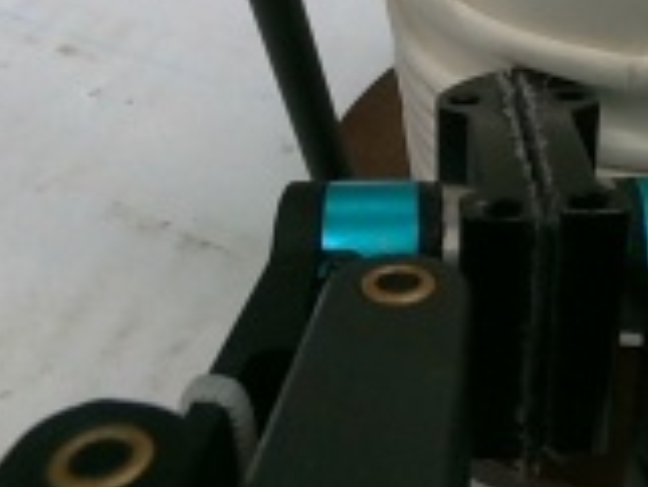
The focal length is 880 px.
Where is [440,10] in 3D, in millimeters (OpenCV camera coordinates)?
(13, -26, 95)

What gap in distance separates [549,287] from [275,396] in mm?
26

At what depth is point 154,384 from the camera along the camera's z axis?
0.154 m

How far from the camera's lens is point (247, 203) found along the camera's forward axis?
175mm

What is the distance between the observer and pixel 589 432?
3.25 inches

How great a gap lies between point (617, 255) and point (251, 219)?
0.347 feet

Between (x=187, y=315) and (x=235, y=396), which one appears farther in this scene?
(x=187, y=315)

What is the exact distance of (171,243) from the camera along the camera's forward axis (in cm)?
17.3

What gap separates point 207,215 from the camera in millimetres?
175

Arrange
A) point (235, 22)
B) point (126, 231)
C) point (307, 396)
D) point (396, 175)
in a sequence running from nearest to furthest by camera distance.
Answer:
point (307, 396) < point (396, 175) < point (126, 231) < point (235, 22)

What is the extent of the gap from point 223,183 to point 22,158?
4.7 cm

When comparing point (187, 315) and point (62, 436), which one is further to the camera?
point (187, 315)

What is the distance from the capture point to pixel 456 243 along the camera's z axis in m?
0.078

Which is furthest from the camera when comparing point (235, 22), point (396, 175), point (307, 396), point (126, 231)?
point (235, 22)

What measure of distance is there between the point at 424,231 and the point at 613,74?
27 millimetres

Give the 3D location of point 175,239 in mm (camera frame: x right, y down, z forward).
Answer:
(-28, -1, 173)

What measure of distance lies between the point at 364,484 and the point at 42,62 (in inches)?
7.37

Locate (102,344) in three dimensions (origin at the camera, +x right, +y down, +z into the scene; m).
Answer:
(-0.038, 0.018, 0.162)

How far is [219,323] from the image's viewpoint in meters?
0.159

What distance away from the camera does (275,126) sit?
0.613ft

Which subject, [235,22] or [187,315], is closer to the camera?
[187,315]

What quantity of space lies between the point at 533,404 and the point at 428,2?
0.045 metres

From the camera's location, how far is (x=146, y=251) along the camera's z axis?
17.3 centimetres
